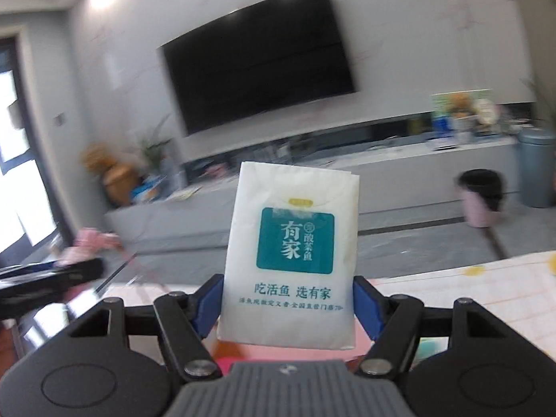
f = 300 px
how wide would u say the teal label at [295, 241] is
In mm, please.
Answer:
About 35 mm, judging by the image.
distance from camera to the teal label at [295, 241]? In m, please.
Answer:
The camera is 0.138 m from the teal label at [295, 241].
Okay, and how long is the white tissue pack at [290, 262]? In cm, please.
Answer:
I'd put the white tissue pack at [290, 262] at 9.0 cm.
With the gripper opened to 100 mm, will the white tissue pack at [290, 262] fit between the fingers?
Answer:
Yes
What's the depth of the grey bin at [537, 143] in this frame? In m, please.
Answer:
It's about 1.069 m away.
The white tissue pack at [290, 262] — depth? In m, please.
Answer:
Maybe 0.135 m.
